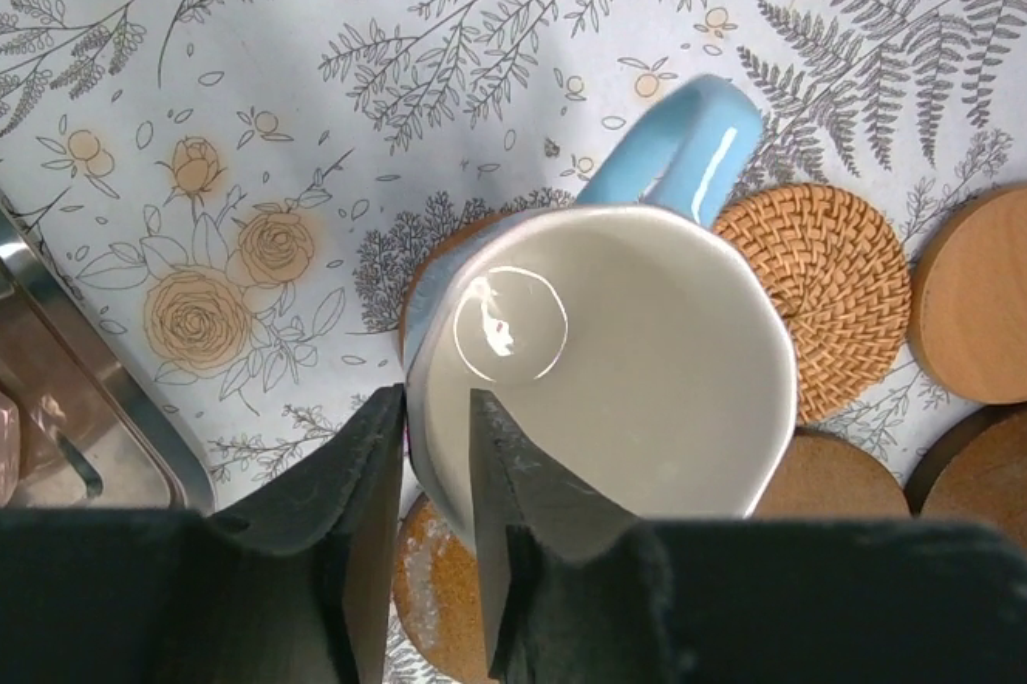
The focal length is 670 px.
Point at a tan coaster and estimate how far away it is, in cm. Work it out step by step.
Pixel: (1003, 321)
Edges: (1003, 191), (1003, 403)
Size in pixels = 403 − 191 = 212 px
Real size ≈ 8.7 cm
Depth = focal length × real size ÷ size in pixels = 670 × 8.7 ÷ 212 = 27.5 cm
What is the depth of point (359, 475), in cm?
9.3
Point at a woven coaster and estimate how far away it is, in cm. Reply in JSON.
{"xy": [815, 242], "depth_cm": 25.2}
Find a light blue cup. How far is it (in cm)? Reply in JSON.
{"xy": [689, 413], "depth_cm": 16.5}
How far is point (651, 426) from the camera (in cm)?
17.5
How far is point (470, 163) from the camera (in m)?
0.242
